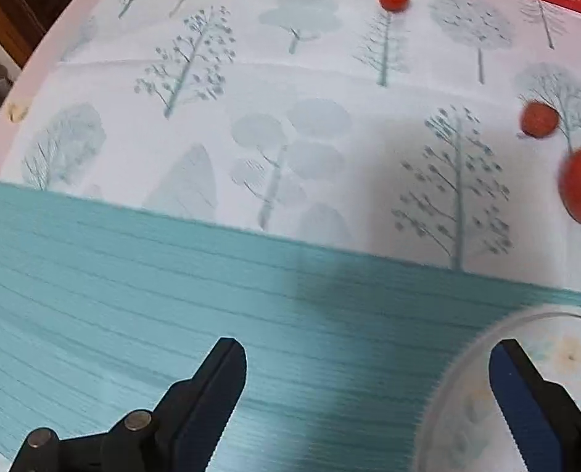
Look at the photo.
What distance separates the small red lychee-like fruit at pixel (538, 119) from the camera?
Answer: 22.8 cm
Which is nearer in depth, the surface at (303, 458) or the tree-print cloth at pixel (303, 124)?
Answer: the surface at (303, 458)
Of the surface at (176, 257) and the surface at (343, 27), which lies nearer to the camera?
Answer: the surface at (176, 257)
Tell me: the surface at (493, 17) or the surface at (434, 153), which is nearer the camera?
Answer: the surface at (434, 153)
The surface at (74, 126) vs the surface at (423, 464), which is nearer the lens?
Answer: the surface at (423, 464)
